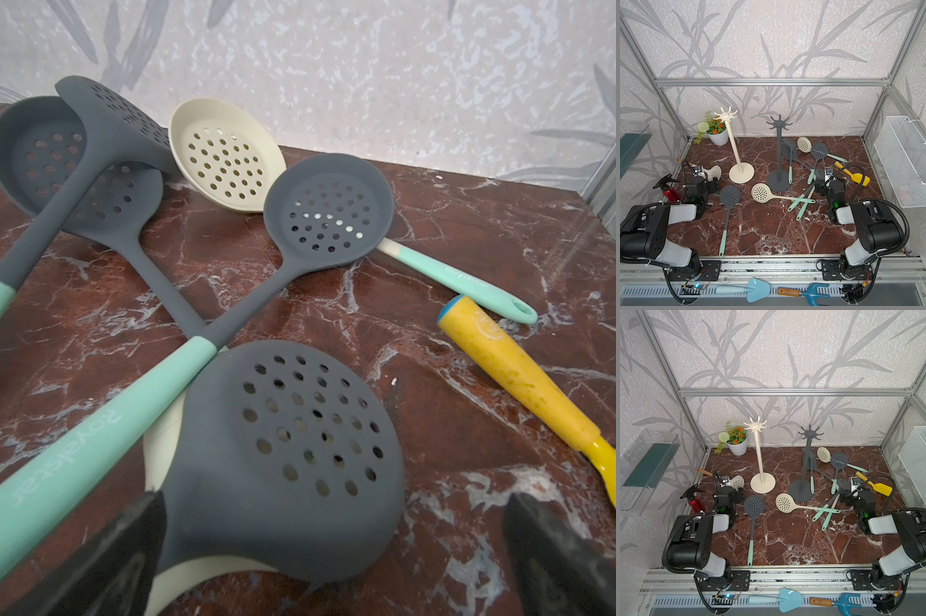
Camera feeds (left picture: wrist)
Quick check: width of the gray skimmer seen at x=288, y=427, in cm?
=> About 9.3 cm.
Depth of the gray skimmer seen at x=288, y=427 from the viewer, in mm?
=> About 135 mm.
